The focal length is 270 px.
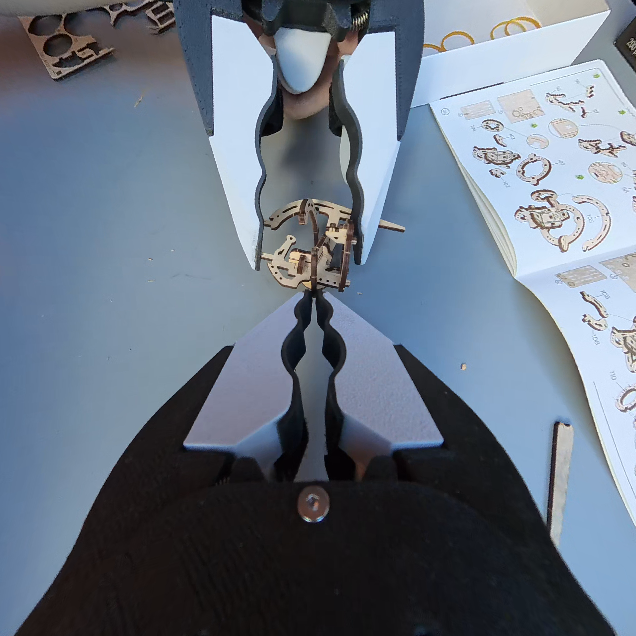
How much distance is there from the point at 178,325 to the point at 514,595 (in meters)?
0.186

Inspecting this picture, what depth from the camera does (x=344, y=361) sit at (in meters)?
0.089

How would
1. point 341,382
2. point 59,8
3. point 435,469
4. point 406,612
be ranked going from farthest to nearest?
1. point 59,8
2. point 341,382
3. point 435,469
4. point 406,612

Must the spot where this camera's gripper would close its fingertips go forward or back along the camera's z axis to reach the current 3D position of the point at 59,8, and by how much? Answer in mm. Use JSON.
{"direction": "forward", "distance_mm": 58}

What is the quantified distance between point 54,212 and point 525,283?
1.102ft

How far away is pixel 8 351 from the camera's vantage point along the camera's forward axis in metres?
0.175

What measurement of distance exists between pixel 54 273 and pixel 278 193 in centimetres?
16.8

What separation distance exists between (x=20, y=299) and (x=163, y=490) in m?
0.220

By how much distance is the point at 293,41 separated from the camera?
0.126 meters

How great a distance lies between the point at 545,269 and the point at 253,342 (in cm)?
19.1

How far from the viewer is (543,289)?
0.164 metres

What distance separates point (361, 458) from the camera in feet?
0.233

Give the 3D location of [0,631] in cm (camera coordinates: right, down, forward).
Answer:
(-16.4, 16.2, 13.8)

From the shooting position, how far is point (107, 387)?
0.549 ft

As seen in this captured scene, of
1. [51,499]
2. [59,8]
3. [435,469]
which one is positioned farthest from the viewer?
[59,8]

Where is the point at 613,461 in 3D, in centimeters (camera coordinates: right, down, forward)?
(16.0, 7.8, 14.4)

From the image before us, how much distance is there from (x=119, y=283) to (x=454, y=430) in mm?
214

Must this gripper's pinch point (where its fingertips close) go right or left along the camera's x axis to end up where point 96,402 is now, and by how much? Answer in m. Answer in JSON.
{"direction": "left", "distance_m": 0.135}

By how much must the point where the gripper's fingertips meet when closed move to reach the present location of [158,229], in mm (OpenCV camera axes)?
(-114, -51, 41)

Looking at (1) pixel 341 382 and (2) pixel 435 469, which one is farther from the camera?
(1) pixel 341 382

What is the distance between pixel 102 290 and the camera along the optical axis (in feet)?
0.602

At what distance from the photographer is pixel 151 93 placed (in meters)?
0.225

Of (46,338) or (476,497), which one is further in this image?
(46,338)

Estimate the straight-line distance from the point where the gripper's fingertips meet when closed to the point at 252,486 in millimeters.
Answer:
111

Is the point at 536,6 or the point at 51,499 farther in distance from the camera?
the point at 536,6

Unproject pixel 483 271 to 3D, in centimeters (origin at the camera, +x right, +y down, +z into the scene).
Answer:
(11.0, -3.1, 17.7)

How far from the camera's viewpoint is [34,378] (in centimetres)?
17.0
